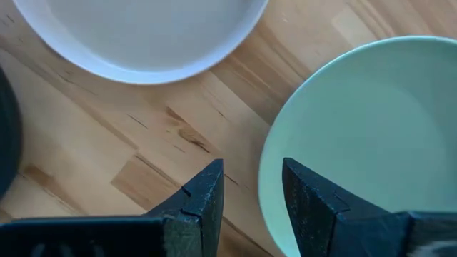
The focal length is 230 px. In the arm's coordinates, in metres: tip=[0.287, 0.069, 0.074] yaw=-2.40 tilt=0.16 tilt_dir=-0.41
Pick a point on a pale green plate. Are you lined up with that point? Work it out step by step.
Pale green plate: at (365, 124)
Going straight down, the gripper lands at: (252, 129)
Error right in the image ≈ 0.093 m
Error up in the image ≈ 0.005 m
Image right, in the arm's axes = (cos(yaw), sin(yaw)) = (cos(-2.40), sin(-2.40)) = (-0.737, -0.675)
Image up, in the arm's axes = (-sin(yaw), cos(yaw)) = (0.675, -0.737)
Move = error right × image right + error up × image up = 0.093 × (-0.737, -0.675) + 0.005 × (0.675, -0.737) = (-0.065, -0.066) m
Goal = tip + move = (0.287, 0.069) + (-0.065, -0.066) = (0.222, 0.003) m
Distance to move = √((-0.065)² + (-0.066)²) = 0.093 m
Lined up (within 0.02 m)? 0.093 ≥ 0.02, so no
